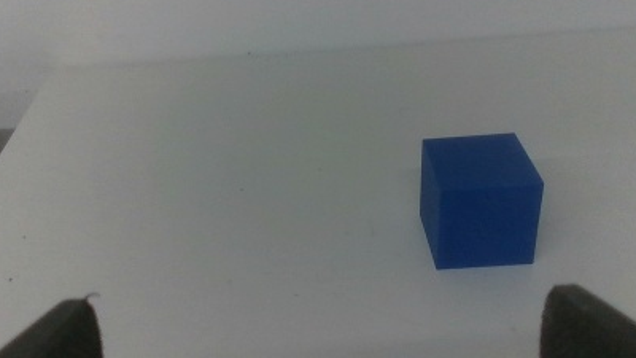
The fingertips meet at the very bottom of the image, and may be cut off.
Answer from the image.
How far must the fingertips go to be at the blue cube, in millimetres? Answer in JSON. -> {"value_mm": 245}
